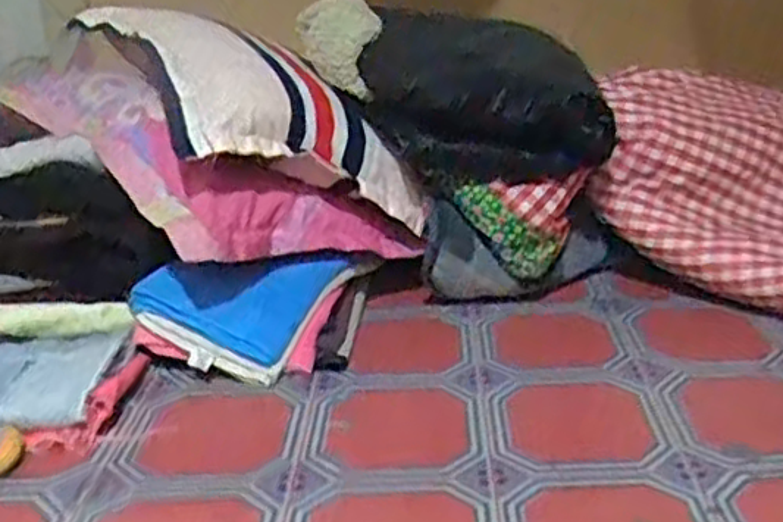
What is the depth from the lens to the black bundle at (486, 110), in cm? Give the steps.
Edges: (361, 104), (608, 104)
Real size across the view ≈ 26.9 cm
Size in pixels = 608 − 361 = 247 px
Focal length ≈ 880 px
Depth = focal length × real size / size in pixels = 880 × 26.9 / 247 = 95.8 cm
